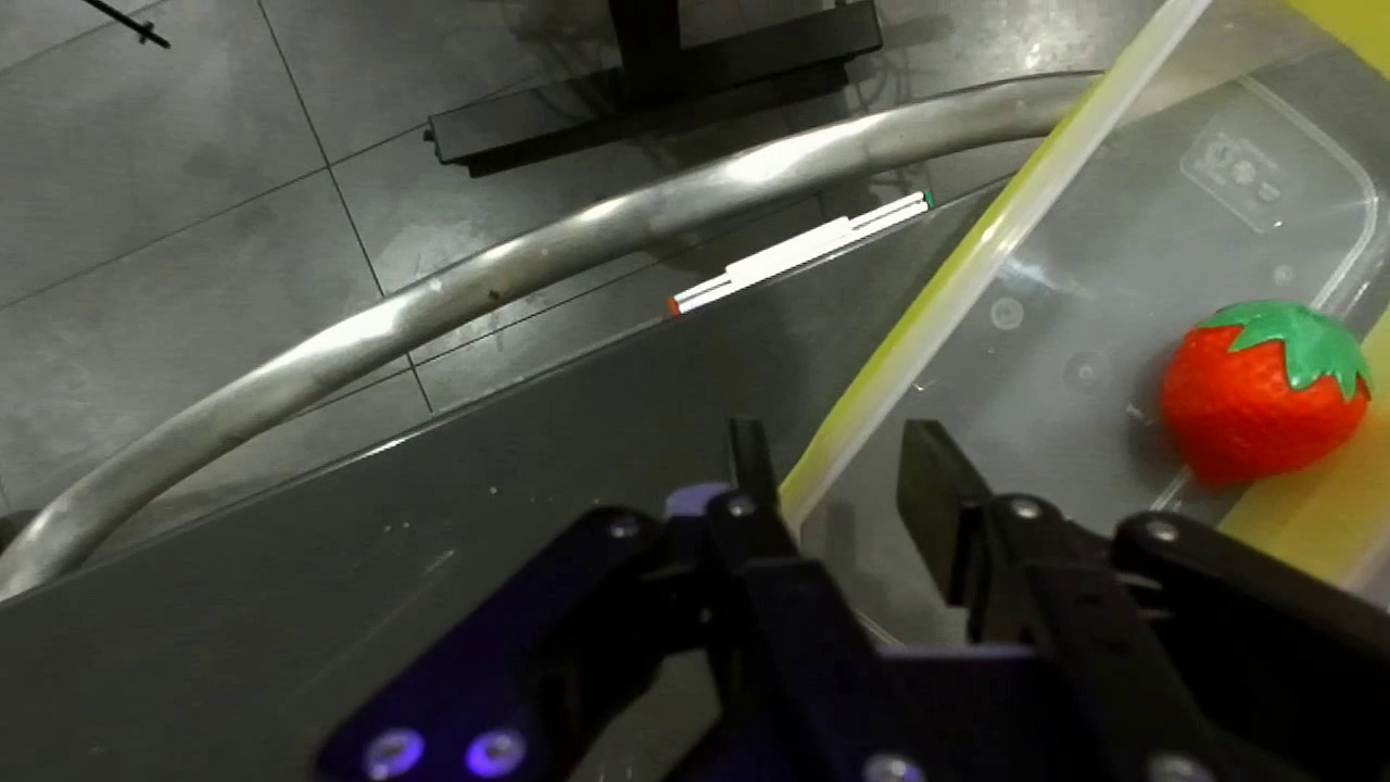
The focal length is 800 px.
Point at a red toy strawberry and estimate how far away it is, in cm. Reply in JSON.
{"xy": [1261, 408], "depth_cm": 19.8}
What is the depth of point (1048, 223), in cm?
23.1
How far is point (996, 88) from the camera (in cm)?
30.5
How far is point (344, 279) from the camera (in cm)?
105.5
